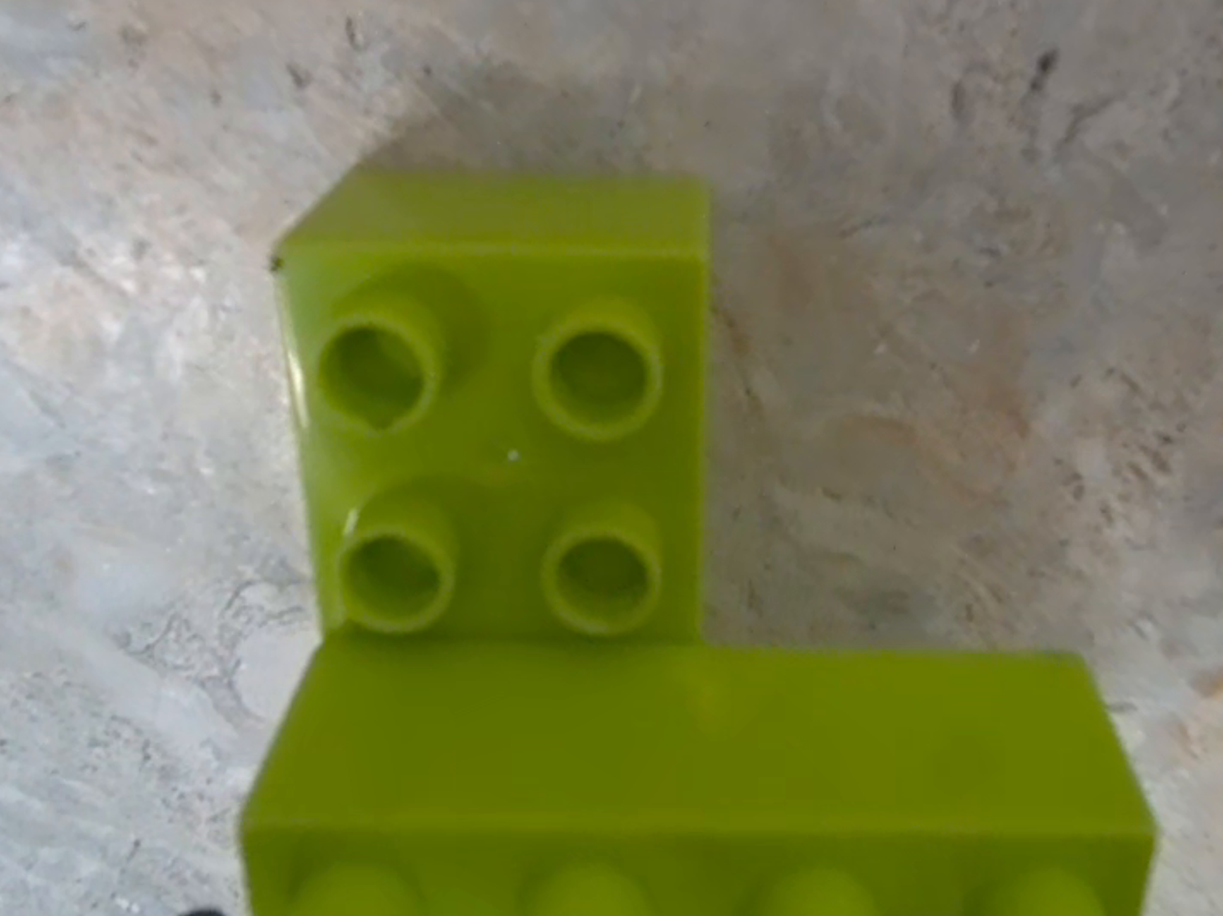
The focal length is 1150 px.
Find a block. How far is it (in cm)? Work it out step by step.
Location: (494, 309)
Endpoints: (294, 402), (704, 410)
Size in pixels = √((704 - 294)² + (410 - 402)²) = 410 px
Physical size ≈ 3.0 cm
Depth = focal length · physical size / size in pixels = 1150 · 3.0 / 410 = 8.4 cm
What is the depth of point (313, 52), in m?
0.10
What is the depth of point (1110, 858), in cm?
7.9
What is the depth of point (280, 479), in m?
0.11
